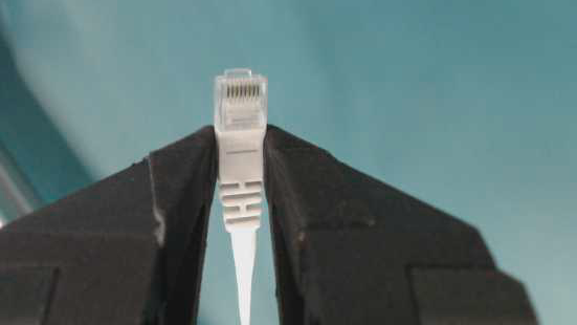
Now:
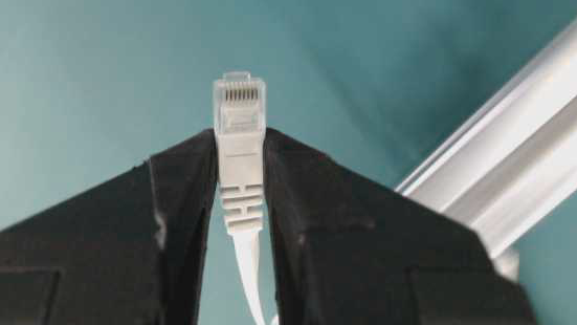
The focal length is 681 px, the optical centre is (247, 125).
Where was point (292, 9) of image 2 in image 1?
out of view
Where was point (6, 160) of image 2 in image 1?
out of view
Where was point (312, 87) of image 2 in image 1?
out of view
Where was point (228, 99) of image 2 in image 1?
moved
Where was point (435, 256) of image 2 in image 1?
on the gripper
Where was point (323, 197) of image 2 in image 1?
on the gripper
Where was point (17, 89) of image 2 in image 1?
out of view
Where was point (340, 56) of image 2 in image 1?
out of view
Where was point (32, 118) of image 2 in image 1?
out of view
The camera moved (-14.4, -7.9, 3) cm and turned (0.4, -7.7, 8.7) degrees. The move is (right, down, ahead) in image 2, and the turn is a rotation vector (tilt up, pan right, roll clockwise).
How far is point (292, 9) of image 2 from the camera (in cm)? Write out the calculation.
In image 1: out of view, so can't triangulate
Depth ≈ 21.9 cm
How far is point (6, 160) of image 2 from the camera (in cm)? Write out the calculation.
In image 1: out of view, so can't triangulate
Depth ≈ 24.6 cm
